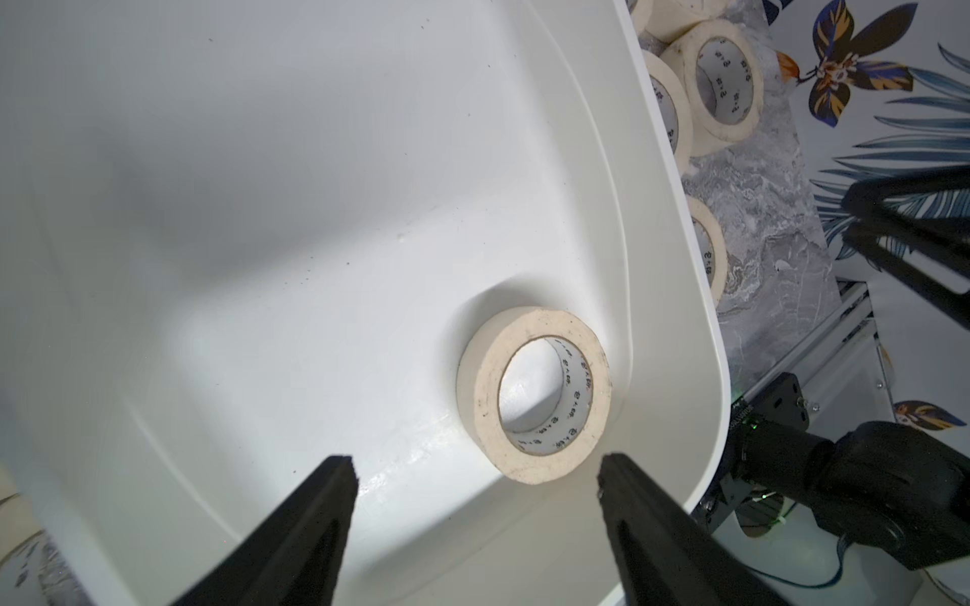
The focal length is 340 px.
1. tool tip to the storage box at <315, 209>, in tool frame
10.7 centimeters to the left, 2.8 centimeters up, 15.8 centimeters forward
